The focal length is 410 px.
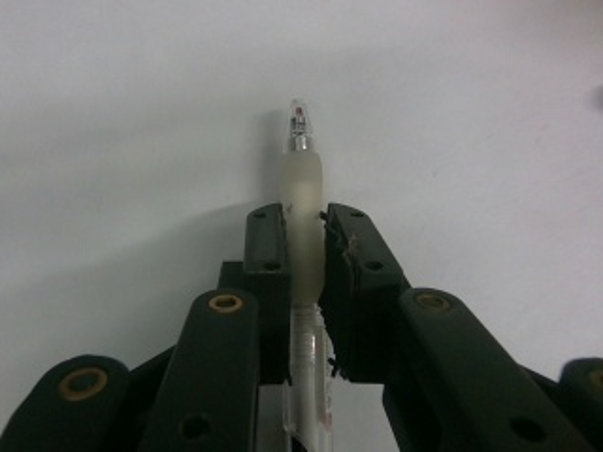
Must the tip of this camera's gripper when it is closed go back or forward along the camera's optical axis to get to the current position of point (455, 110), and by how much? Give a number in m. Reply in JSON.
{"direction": "forward", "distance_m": 0.018}

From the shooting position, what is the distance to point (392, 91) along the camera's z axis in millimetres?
131

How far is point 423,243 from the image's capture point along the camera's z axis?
12.2cm

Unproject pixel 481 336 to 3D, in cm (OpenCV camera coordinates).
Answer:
(2.7, 1.7, 6.4)

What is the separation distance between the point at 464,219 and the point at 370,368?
0.066 metres

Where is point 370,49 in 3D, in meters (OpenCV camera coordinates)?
(0.022, -0.056, 0.133)

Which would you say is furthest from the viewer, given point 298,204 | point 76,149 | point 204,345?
point 76,149

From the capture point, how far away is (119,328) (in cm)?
10.7

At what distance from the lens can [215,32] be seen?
0.128m

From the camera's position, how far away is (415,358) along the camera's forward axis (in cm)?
6.3

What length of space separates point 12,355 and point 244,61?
107 millimetres

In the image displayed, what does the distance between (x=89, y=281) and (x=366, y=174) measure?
85mm

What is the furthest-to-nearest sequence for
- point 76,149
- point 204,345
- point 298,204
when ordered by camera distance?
point 76,149, point 298,204, point 204,345

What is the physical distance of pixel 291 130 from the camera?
0.115 meters

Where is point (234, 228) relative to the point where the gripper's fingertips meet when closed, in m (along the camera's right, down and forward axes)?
(-0.019, -0.007, 0.002)

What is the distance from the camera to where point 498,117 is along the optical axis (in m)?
0.133

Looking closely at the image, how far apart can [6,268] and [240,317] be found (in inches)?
3.22

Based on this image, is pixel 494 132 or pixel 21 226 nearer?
pixel 21 226

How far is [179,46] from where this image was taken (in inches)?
4.93

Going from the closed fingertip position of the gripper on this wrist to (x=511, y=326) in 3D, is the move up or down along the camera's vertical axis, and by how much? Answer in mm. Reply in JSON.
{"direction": "down", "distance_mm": 21}

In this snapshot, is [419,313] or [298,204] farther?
[298,204]

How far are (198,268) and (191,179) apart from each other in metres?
0.026

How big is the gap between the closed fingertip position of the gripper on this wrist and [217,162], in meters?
0.036

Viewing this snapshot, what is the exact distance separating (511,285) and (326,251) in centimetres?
6.4

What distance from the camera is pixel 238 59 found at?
127 mm

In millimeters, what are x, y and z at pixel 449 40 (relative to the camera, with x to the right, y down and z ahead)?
(48, -60, 137)

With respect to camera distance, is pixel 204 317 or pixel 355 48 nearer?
pixel 204 317
